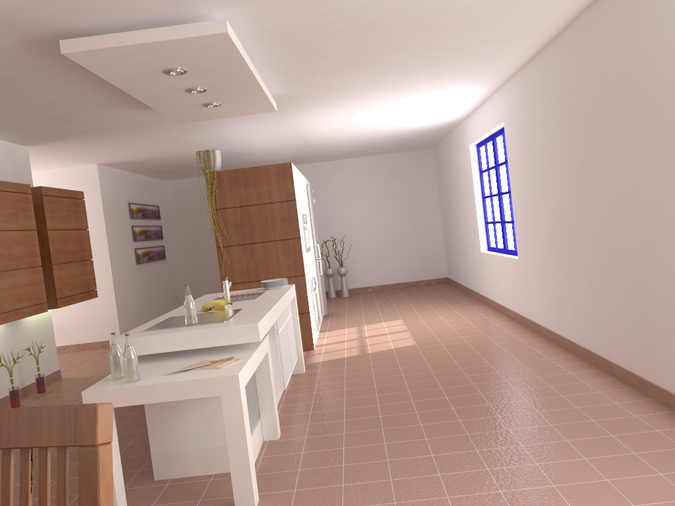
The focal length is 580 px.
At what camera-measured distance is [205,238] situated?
430 inches

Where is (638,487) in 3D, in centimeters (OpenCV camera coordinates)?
(130, 101, 252)

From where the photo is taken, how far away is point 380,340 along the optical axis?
6268 mm

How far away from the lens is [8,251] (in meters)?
4.98

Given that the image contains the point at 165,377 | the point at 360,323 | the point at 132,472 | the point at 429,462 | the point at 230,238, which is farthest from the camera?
the point at 360,323

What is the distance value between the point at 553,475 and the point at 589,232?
2.09m

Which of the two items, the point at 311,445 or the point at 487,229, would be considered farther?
the point at 487,229

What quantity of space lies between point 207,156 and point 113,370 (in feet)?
11.7

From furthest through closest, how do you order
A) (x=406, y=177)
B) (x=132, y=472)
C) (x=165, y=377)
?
(x=406, y=177) > (x=132, y=472) > (x=165, y=377)

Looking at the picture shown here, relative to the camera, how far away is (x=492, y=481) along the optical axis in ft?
8.94

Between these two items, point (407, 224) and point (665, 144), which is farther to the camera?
point (407, 224)

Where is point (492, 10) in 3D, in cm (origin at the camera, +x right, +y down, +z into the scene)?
(97, -152, 367)

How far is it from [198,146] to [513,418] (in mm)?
5398

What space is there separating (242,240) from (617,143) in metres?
3.78

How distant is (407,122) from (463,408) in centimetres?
459

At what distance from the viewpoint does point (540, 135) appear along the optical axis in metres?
5.01

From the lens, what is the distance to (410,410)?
388cm

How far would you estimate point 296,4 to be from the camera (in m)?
3.19

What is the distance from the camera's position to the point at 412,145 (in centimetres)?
1002

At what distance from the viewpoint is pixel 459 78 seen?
5394mm

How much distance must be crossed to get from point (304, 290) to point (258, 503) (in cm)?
349

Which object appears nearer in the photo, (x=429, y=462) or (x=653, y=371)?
(x=429, y=462)

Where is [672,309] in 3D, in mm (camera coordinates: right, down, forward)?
(1856, 312, 3237)
